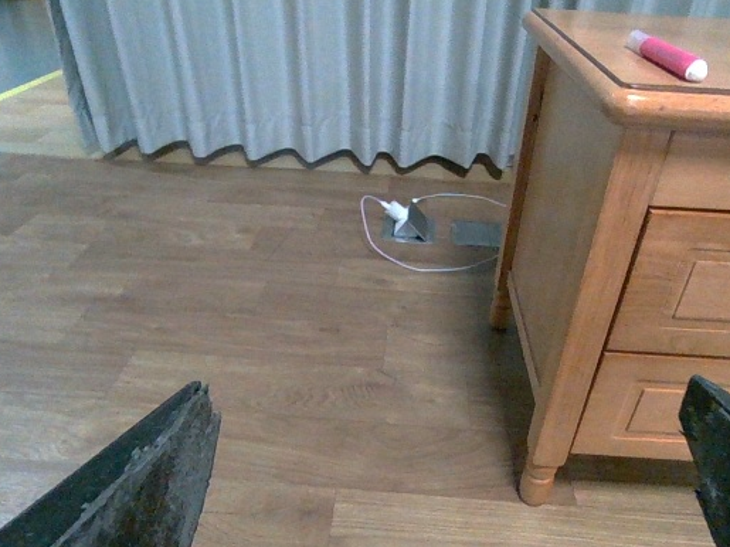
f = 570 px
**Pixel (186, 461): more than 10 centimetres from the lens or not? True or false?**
False.

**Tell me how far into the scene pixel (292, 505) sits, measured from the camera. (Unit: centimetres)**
69.1 centimetres.

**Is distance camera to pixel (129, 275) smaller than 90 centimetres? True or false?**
False.

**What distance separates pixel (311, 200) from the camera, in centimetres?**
141.3 centimetres.

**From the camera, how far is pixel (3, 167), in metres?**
1.554 metres.

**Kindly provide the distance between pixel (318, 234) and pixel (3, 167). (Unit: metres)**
0.937 metres.

